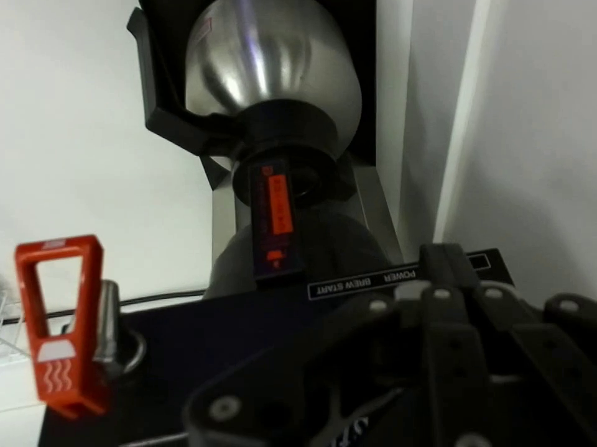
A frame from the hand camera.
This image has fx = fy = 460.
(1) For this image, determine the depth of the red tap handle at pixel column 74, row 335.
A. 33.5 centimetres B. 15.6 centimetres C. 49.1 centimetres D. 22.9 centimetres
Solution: B
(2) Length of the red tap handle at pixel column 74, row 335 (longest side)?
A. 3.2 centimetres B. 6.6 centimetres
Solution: B
